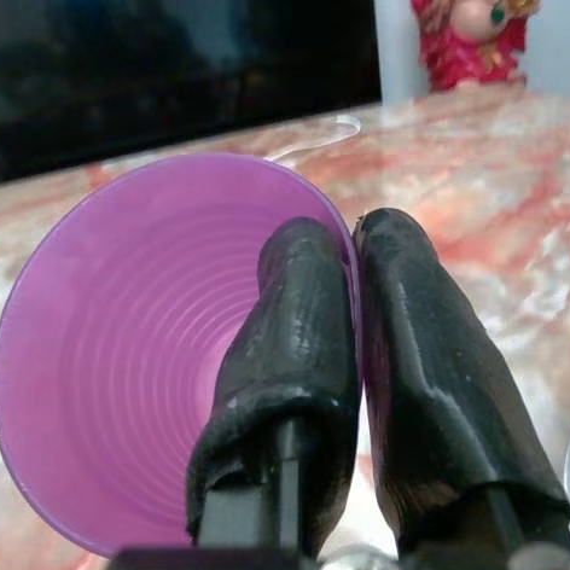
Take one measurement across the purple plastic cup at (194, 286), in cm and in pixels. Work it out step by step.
Actual size ≈ 8.0 cm
Edges: (30, 503), (285, 169)
Apparent size = √((285 - 30)² + (503 - 169)²) = 420 px
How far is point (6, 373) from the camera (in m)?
0.096
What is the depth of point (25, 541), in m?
0.210
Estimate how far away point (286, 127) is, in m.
0.780
